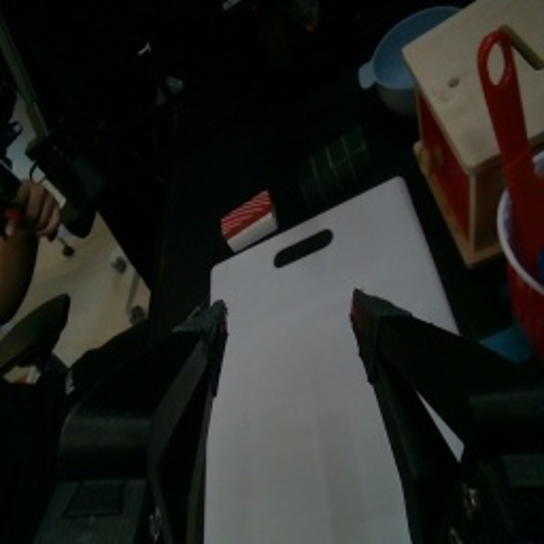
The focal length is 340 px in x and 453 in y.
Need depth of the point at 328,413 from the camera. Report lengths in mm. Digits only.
323

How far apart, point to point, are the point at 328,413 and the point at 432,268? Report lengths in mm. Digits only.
155

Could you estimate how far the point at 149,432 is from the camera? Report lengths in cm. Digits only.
7.1

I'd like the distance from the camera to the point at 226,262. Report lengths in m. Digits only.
0.497

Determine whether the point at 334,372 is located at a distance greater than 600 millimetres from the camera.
no

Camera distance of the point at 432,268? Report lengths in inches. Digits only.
13.5

